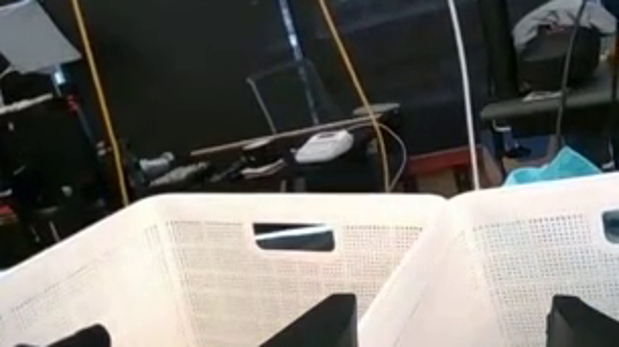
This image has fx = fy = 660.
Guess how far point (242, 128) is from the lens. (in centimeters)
349.8 centimeters.
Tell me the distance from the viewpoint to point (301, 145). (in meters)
2.608 meters.
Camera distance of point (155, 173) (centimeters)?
280.7 centimeters.
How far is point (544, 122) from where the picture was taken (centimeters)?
107.9 centimeters.
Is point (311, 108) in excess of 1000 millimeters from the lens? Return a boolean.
True
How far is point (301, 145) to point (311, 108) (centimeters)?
67.9 centimeters.
